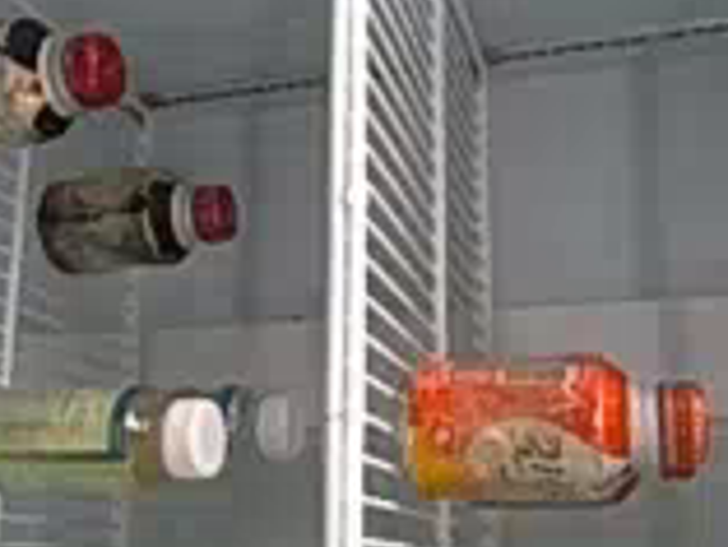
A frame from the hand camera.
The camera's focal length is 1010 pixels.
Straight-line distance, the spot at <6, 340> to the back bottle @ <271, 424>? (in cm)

18.2 centimeters

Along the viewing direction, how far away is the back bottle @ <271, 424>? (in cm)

61.7 centimeters

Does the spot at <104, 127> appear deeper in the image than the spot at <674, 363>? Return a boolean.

true

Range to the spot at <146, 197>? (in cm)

64.8 centimeters

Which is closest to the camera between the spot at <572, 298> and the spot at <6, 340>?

the spot at <6, 340>

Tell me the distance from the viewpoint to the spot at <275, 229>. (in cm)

81.5 centimeters

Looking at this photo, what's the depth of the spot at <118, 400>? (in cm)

52.8 centimeters

